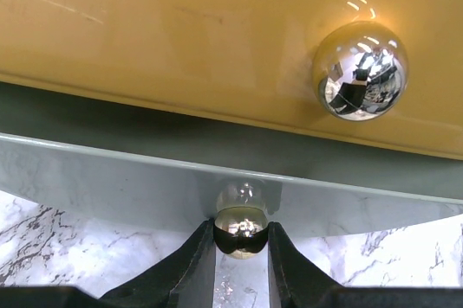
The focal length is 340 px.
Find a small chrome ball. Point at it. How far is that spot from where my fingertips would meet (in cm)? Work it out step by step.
Where the fingertips would meet: at (242, 230), depth: about 14.9 cm
Small chrome ball: at (360, 62), depth: about 7.6 cm
Ahead = object depth - fingertip depth = 7.6 - 14.9 = -7.3 cm
Right of the fingertips: about 3.0 cm
Down from the fingertips: about -4.7 cm
Distance = sqrt(ahead^2 + right^2 + down^2) = sqrt((-7.3)^2 + 3.0^2 + (-4.7)^2) = 9.2 cm
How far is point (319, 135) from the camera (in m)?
0.121
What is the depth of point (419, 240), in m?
0.256
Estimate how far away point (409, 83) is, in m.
0.100
